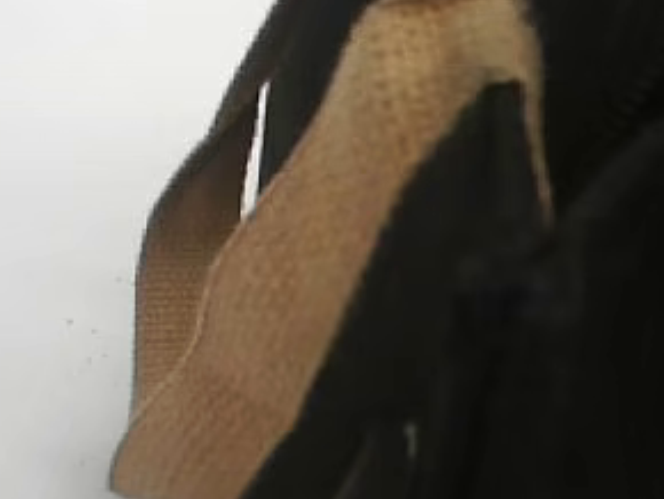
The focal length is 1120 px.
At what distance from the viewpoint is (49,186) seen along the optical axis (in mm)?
386

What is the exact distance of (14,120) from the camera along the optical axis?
41.7cm

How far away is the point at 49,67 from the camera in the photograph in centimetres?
45.0

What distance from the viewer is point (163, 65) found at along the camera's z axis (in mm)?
459

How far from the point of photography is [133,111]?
428 millimetres

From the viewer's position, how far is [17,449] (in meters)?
0.291

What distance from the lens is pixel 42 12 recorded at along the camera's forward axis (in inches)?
19.18
